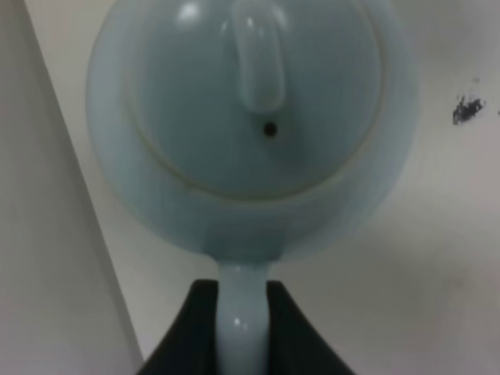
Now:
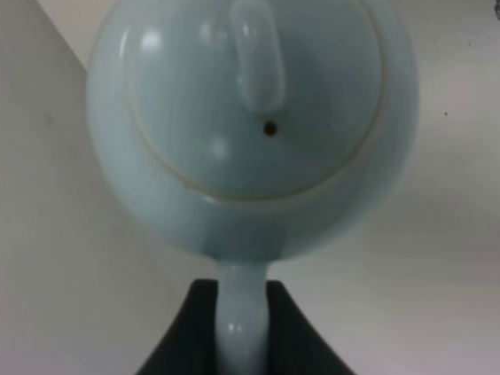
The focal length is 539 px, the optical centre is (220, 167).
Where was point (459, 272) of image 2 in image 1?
[344, 339]
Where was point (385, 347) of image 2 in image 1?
out of view
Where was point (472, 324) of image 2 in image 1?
out of view
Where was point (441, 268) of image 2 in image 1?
[328, 331]
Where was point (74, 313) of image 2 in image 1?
out of view
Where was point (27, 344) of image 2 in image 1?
out of view
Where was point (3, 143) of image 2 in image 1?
out of view
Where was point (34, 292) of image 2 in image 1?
out of view
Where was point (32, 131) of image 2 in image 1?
out of view
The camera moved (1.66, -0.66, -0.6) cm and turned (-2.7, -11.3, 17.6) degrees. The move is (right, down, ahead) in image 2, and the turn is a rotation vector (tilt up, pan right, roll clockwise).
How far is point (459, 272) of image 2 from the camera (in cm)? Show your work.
Match in image 1: (344, 339)
Lens distortion: small
Corrected for the turn = (344, 339) rotated by (2.7, 11.3, -17.6) degrees = (506, 259)
Disparity in x = 506 - 459 = 47 px
Pixels from centre = 506 - 220 = 286 px
Depth = (focal length * move right - pixels from centre * move ahead) / disparity = (539 * 1.66 - 286 * (-0.6)) / 47 = (894.74 - (-171.6)) / 47 = 1066.34 / 47 = 22.7 cm
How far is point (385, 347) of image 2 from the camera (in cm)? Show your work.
Match in image 1: out of view, so can't triangulate
Estimated depth ≈ 26.9 cm
